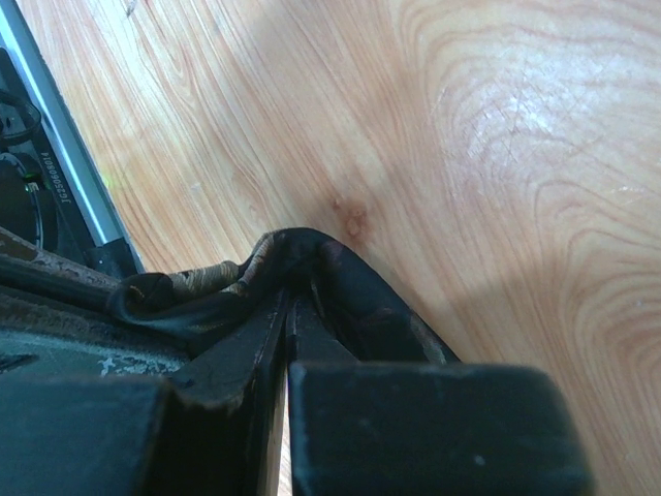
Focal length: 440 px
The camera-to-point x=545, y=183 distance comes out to 10.8 cm.
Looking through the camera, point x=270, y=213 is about 15.9 cm away.
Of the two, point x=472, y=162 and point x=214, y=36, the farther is point x=214, y=36.
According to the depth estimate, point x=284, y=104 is 14.7 cm from the camera.
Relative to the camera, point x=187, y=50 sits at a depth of 16.8 cm.
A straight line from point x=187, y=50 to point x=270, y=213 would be 7.3 cm long.
